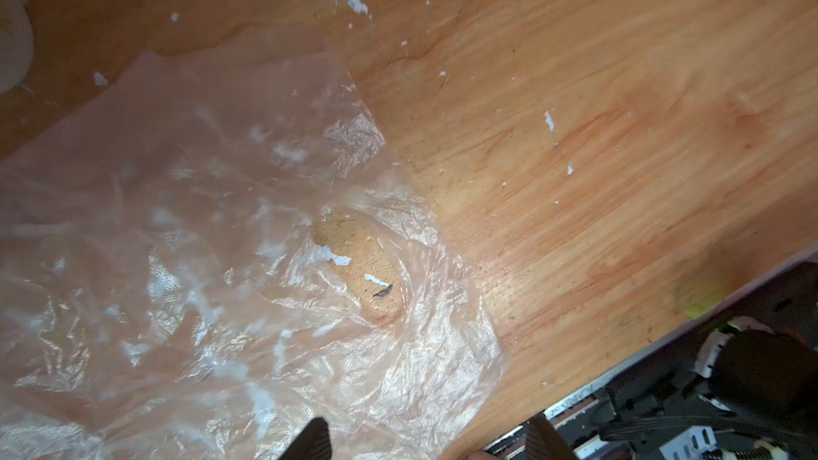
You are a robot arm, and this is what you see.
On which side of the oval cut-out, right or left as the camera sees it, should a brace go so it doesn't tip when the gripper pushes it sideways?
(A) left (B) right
A

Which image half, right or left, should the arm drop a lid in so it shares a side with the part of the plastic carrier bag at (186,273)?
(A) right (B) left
B

